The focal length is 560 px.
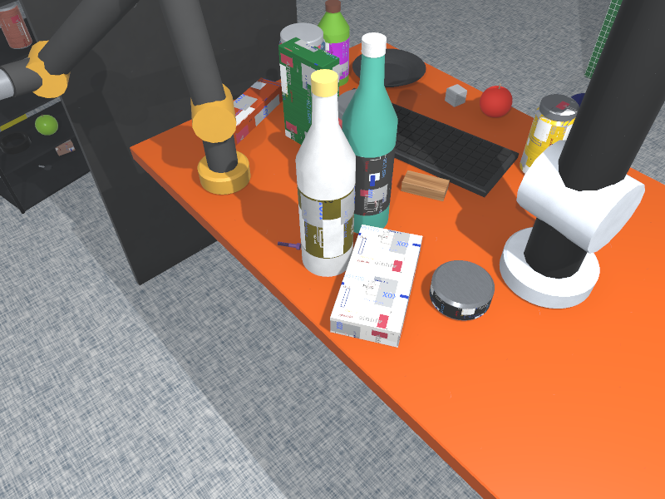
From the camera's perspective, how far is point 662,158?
207.6 centimetres

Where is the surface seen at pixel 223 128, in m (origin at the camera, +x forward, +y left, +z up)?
(0.845, 0.165, 0.183)

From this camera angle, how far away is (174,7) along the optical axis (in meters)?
0.713

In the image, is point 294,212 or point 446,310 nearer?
point 446,310

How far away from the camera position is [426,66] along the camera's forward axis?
3.977 ft

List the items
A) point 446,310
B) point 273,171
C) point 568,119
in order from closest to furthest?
point 446,310 → point 568,119 → point 273,171

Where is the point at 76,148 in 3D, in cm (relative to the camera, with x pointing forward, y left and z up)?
(211.6, 97.2, 38.3)

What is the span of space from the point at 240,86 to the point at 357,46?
1.279ft

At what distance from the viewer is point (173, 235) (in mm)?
1655

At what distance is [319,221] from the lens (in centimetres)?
73.2

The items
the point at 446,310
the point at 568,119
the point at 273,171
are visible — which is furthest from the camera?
the point at 273,171

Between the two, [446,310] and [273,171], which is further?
[273,171]

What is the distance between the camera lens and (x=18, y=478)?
1293 mm

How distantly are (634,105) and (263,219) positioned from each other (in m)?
0.540

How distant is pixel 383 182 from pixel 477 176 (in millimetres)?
220

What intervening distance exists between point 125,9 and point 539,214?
0.614 meters

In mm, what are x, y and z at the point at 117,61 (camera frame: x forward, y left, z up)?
(1239, 477, 418)

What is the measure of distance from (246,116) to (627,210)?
0.650 metres

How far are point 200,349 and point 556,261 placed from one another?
1055 millimetres

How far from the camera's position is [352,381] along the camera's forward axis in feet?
4.786

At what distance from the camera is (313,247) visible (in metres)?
0.774

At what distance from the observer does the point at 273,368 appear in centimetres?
148.6
